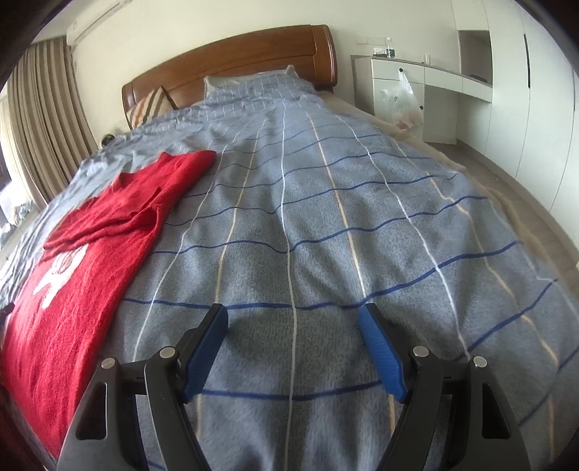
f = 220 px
The point at (x=409, y=365) vs the point at (x=166, y=249): is the first one nearer the camera? (yes/no)
yes
Report the depth value at the point at (x=373, y=396).
8.2 centimeters.
Camera distance of the point at (x=180, y=236)?
Depth: 18.8 centimeters.
